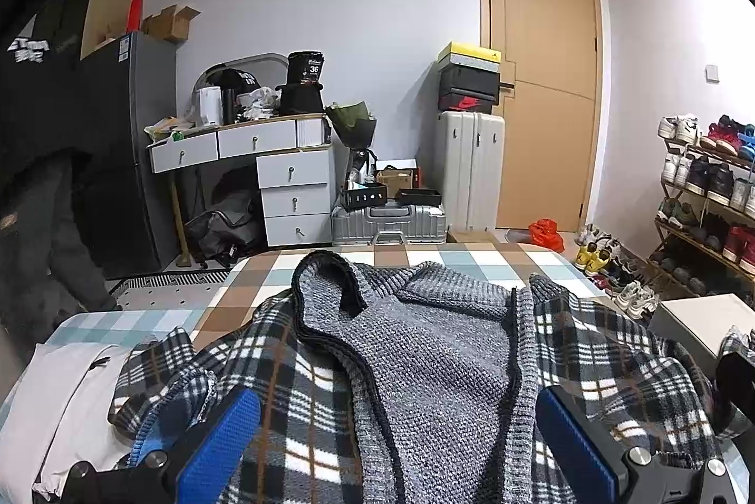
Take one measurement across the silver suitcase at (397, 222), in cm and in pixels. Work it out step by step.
Real size ≈ 44.6 cm
Endpoints: (332, 224), (445, 222)
Size in the image = √((445 − 332)² + (224 − 222)²) = 113 px
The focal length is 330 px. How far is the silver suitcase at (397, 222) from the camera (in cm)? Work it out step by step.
Distance = focal length × real size ÷ size in the image = 330 × 44.6 ÷ 113 = 130.2 cm
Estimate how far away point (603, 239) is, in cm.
163.9
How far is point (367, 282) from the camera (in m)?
0.423
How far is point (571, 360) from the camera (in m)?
0.327
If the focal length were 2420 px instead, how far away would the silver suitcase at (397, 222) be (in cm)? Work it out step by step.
Distance = focal length × real size ÷ size in the image = 2420 × 44.6 ÷ 113 = 955.2 cm
